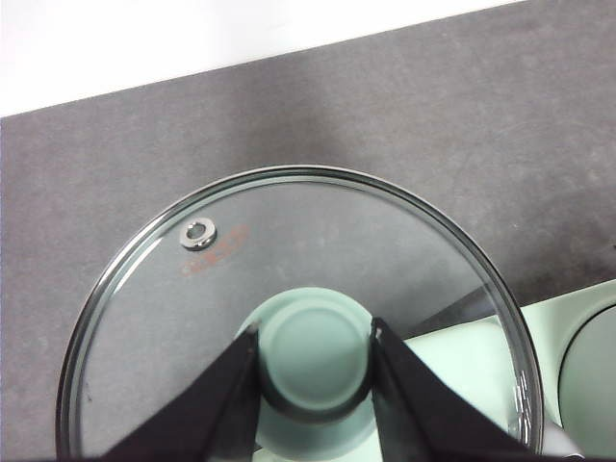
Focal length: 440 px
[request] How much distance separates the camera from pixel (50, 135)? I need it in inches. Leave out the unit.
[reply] 16.6
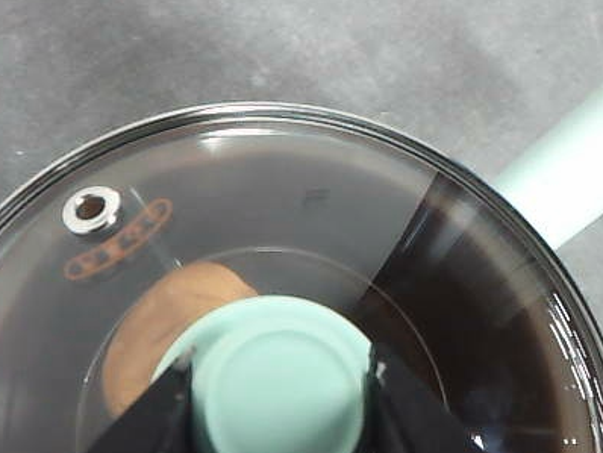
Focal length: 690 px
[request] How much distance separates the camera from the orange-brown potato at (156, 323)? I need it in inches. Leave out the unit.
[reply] 6.2
